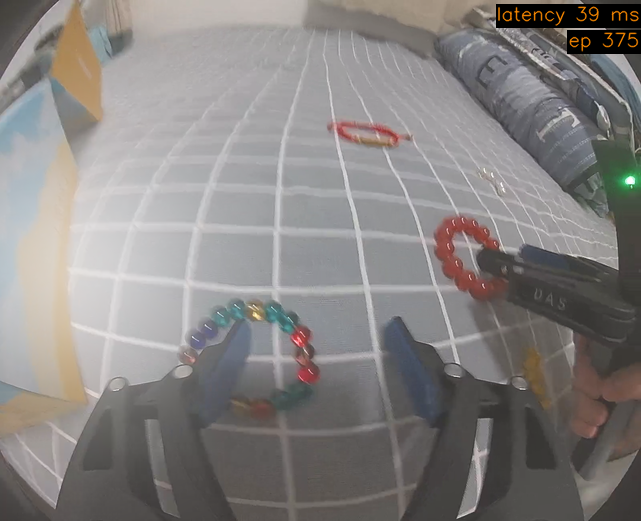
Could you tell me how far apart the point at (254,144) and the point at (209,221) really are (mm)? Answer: 97
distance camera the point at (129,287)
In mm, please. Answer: 111
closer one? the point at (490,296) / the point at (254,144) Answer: point at (490,296)
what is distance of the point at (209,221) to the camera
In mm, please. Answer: 141
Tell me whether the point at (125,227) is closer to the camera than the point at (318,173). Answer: yes
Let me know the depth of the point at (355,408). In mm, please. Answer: 99
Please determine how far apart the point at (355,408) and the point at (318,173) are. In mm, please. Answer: 159
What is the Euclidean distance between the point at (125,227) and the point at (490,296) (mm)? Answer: 261
